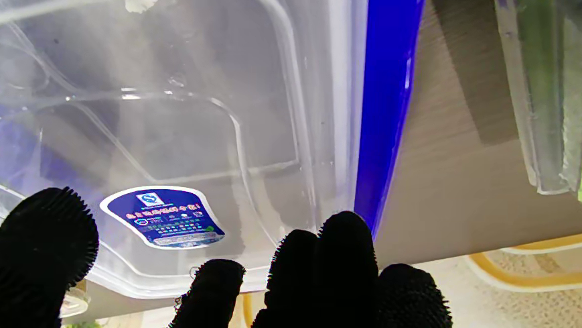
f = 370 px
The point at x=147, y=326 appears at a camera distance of 0.56 m.
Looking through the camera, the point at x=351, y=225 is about 0.11 m away.
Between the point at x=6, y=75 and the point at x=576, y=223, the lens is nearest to the point at x=6, y=75.
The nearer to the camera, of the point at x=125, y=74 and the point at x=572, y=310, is the point at x=125, y=74.
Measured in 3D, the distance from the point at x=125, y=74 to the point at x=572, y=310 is 0.42 m.
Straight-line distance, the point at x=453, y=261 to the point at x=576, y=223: 0.11 m.
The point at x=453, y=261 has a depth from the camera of 0.43 m.
